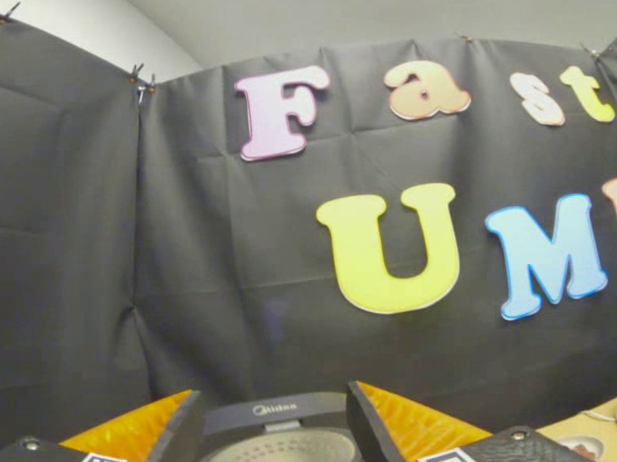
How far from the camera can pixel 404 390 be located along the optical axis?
2.288 feet

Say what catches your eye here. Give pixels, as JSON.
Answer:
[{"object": "open rice cooker", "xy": [275, 456]}]

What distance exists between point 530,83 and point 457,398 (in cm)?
117.0

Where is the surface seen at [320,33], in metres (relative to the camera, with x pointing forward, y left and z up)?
(2.698, -0.176, 2.250)

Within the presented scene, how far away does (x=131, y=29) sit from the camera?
6.826ft

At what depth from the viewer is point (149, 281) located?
82.7 cm

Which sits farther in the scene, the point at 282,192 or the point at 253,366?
the point at 282,192

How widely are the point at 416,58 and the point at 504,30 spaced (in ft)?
7.79

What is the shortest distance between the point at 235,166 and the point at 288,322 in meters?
0.52

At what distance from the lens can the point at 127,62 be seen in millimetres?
2050

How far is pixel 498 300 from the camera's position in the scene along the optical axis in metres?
0.72

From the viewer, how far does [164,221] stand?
87.0 cm

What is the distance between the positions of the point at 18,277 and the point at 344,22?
3.28 meters

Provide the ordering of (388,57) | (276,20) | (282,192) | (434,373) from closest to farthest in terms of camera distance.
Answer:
(434,373) → (282,192) → (388,57) → (276,20)

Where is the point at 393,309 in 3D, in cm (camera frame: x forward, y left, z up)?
(73.4, -20.5, -21.0)

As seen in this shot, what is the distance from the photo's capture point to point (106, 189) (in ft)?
2.64

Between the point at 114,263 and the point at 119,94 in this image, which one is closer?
the point at 114,263

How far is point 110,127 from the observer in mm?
869
